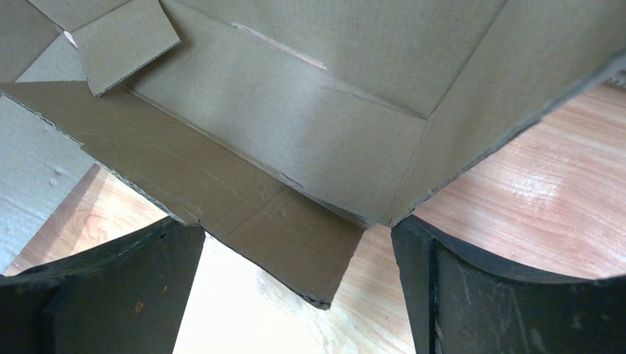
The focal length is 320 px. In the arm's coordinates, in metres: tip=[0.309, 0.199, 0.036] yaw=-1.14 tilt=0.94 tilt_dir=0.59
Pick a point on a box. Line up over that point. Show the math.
Box: at (288, 116)
Spot straight below the gripper: (297, 213)
Offset right in the image ≈ -0.010 m
Offset up in the image ≈ 0.051 m
Image right, in the arm's axes = (cos(yaw), sin(yaw)) = (cos(-1.14), sin(-1.14)) = (0.418, -0.909)
Image up, in the arm's axes = (-sin(yaw), cos(yaw)) = (0.909, 0.418)
Move = offset right · image right + offset up · image up = -0.010 · (0.418, -0.909) + 0.051 · (0.909, 0.418) = (0.042, 0.030) m
Target = tip + move = (0.309, 0.199) + (0.042, 0.030) = (0.351, 0.229) m
Distance to move = √(0.042² + 0.030²) = 0.052 m
Lined up before moving (within 0.02 m)? 0.052 ≥ 0.02, so no
